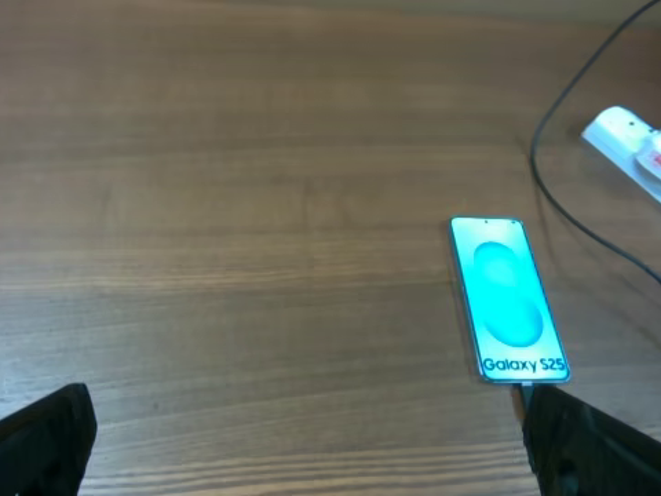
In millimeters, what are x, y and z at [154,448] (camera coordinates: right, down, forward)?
(-111, 126, 275)

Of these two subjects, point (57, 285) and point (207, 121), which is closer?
point (57, 285)

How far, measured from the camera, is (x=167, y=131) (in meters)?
0.417

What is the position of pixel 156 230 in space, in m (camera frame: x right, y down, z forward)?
(-0.142, -0.014, 0.358)

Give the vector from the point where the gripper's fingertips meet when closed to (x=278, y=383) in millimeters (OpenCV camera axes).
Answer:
(-32, 60, 214)

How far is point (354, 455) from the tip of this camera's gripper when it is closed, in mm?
223

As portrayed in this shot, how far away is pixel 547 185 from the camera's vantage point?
1.492 feet

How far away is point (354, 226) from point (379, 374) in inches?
5.09

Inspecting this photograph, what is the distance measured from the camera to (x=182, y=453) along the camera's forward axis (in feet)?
0.907

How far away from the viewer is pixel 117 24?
48.9cm

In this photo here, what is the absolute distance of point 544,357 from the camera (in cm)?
34.3

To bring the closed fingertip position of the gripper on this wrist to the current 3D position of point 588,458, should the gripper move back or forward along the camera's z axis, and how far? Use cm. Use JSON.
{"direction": "back", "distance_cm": 1.9}

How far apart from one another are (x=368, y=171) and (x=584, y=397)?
10.12 inches

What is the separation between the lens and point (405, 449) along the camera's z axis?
0.299 m

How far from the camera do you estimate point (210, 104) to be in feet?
1.456

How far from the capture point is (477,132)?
1.579 feet

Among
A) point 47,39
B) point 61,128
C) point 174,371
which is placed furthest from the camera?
point 47,39

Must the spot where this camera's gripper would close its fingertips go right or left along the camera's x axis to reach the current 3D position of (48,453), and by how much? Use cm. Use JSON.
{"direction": "left", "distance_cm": 4.6}

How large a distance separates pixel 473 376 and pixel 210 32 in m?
0.453

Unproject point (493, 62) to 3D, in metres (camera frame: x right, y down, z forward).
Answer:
(0.200, -0.228, 0.554)

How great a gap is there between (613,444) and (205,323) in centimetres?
28.8

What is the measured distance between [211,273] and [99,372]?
103 mm

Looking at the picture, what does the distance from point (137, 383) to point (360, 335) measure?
6.31 inches

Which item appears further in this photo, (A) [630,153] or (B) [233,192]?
(A) [630,153]

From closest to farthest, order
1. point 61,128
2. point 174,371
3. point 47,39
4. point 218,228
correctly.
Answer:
point 174,371, point 218,228, point 61,128, point 47,39

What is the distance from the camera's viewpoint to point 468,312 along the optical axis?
1.179ft

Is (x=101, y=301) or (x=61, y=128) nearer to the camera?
(x=101, y=301)
